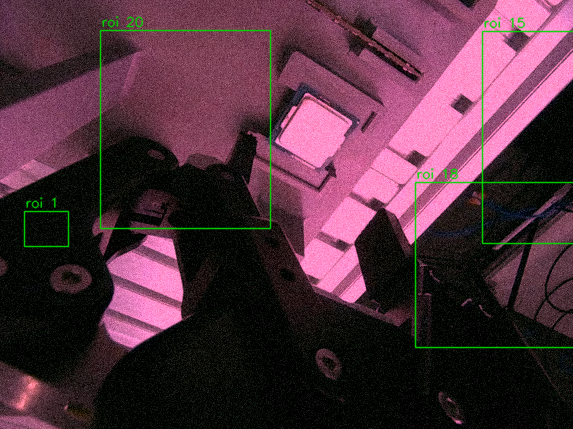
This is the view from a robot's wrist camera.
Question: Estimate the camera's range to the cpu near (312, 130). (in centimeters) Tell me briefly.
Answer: Close to 19.4 centimeters.

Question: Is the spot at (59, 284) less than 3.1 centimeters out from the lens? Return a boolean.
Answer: false

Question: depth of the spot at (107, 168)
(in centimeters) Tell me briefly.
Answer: About 9.3 centimeters.

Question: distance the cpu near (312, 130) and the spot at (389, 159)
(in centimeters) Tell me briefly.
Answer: 6.0 centimeters

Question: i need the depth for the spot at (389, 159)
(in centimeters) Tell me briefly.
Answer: Estimated at 22.5 centimeters.

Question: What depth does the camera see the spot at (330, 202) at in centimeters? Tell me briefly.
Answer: It's roughly 23.5 centimeters from the lens.

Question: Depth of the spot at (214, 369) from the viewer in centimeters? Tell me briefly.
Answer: The camera is 6.4 centimeters from the spot at (214, 369).

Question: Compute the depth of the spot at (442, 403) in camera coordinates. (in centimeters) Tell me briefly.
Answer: I'd estimate 6.9 centimeters.

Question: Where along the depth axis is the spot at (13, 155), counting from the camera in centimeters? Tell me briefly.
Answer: Depth: 11.6 centimeters.

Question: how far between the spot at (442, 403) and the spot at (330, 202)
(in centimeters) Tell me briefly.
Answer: Close to 17.2 centimeters.

